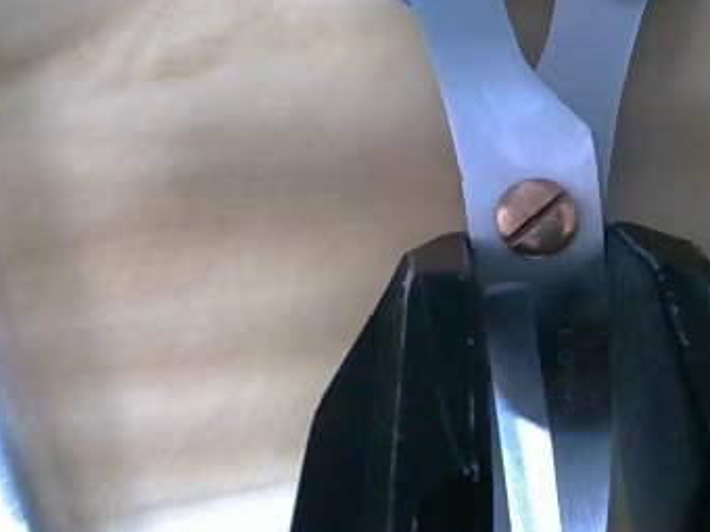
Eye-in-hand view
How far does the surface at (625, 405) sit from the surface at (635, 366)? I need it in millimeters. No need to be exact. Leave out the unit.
6
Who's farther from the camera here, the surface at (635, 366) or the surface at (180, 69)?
surface at (180, 69)
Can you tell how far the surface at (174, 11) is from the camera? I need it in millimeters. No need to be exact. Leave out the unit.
117
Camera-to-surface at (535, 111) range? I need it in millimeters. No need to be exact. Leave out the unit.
95
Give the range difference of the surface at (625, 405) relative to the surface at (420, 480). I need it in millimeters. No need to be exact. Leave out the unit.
21
